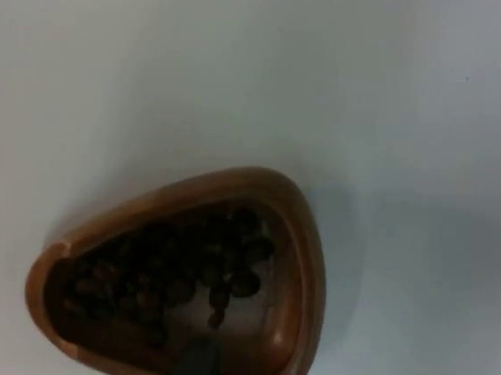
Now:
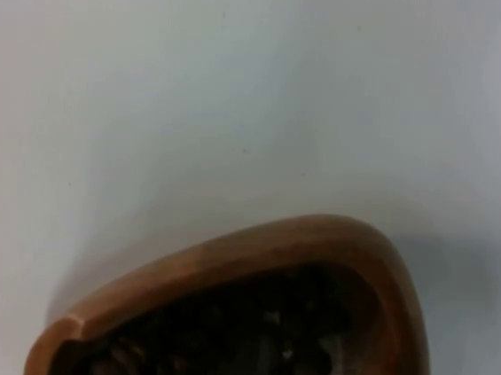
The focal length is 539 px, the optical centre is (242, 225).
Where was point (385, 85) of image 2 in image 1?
[299, 71]
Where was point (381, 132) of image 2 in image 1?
[296, 107]
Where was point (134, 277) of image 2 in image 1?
[109, 213]
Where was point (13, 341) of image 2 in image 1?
[17, 267]
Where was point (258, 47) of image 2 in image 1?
[203, 42]
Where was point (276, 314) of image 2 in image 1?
[218, 246]
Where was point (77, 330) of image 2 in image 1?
[66, 251]
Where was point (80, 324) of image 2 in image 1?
[68, 247]
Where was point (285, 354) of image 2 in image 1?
[225, 277]
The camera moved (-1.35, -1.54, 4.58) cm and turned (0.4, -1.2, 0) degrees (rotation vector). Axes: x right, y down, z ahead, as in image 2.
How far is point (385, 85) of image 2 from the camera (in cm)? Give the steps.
Match in image 1: (299, 71)
Lens distortion: small
Without the rotation = (299, 71) rotated by (-0.4, 1.2, 0) degrees = (310, 75)
Disparity in x = 310 − 385 = -75 px
Pixels from centre = 310 − 242 = 68 px
Depth = (focal length × move right − pixels from centre × move ahead) ÷ disparity = (539 × (-1.35) − 68 × 4.58) ÷ (-75) = (-727.65 − 311.44) ÷ (-75) = -1039.09 ÷ (-75) = 13.9 cm
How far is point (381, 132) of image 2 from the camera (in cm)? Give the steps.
Match in image 1: (296, 107)
Lens distortion: small
Without the rotation = (296, 107) rotated by (-0.4, 1.2, 0) degrees = (307, 111)
Disparity in x = 307 − 381 = -74 px
Pixels from centre = 307 − 242 = 65 px
Depth = (focal length × move right − pixels from centre × move ahead) ÷ disparity = (539 × (-1.35) − 65 × 4.58) ÷ (-74) = (-727.65 − 297.7) ÷ (-74) = -1025.35 ÷ (-74) = 13.9 cm
